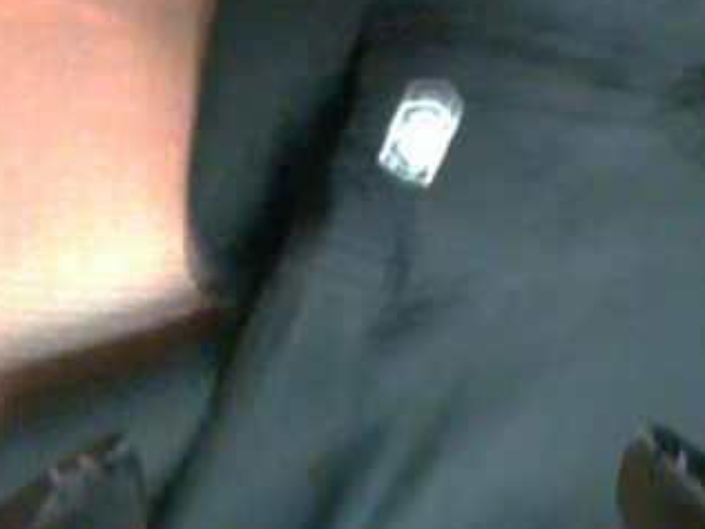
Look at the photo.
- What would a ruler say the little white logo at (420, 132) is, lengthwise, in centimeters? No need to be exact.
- It comes to about 4 centimeters.
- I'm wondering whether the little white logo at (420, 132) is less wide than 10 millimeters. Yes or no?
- no
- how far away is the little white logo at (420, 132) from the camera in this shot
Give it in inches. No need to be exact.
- Depth: 10 inches.
